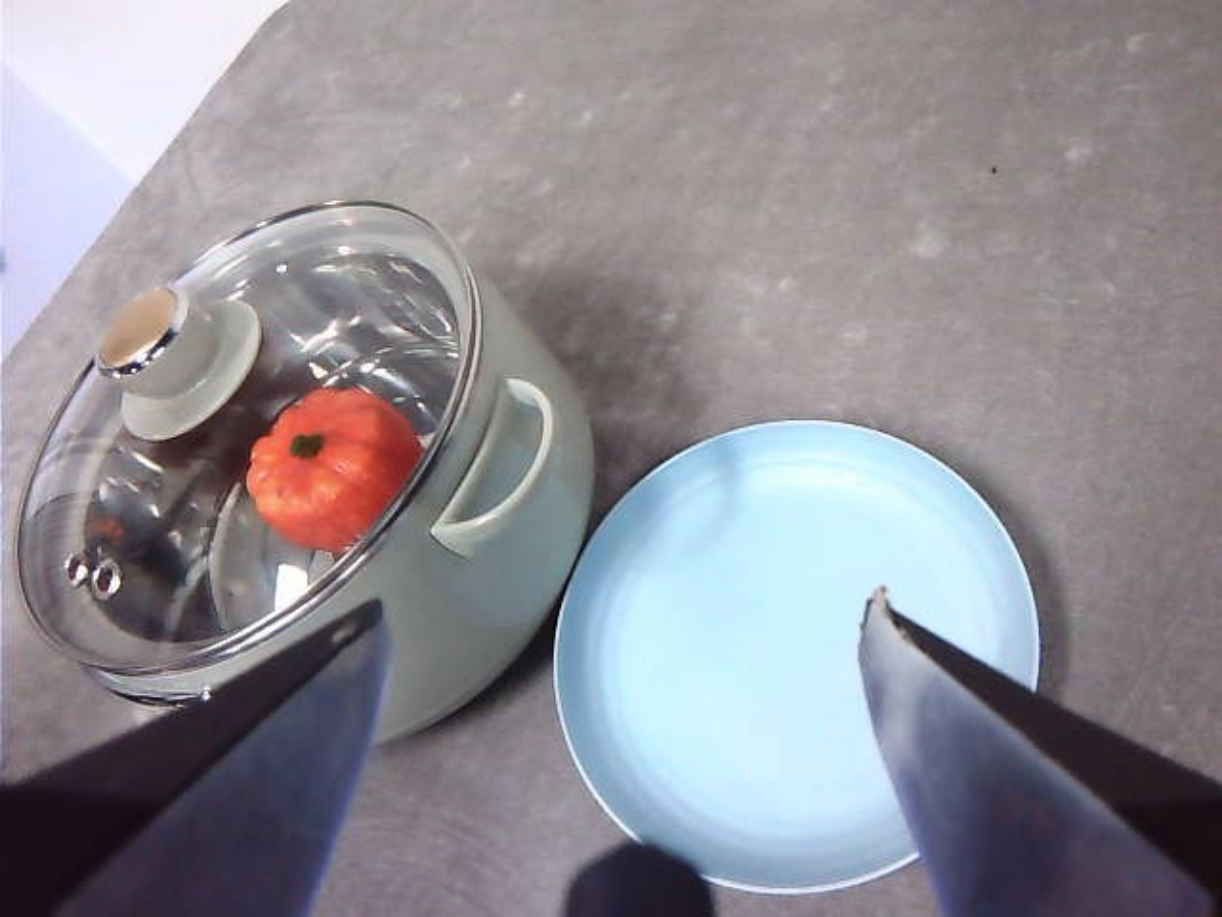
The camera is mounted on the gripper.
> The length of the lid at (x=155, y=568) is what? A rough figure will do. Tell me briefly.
Probably 23 cm.
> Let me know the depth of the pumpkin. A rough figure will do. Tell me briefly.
I'd estimate 39 cm.
